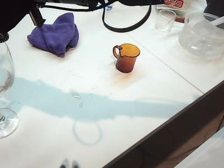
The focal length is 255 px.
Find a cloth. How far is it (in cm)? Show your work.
Position in the image: (55, 34)
Endpoints: (36, 48), (76, 29)
Size in pixels = sqrt((76 - 36)^2 + (48 - 29)^2) = 44 px
Real size: about 13.1 cm
Distance = focal length * real size / size in pixels = 255 * 13.1 / 44 = 75.9 cm
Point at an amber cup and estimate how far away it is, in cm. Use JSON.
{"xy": [127, 57], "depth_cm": 66.8}
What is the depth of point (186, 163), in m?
0.547
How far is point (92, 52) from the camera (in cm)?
75.9
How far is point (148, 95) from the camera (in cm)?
66.5
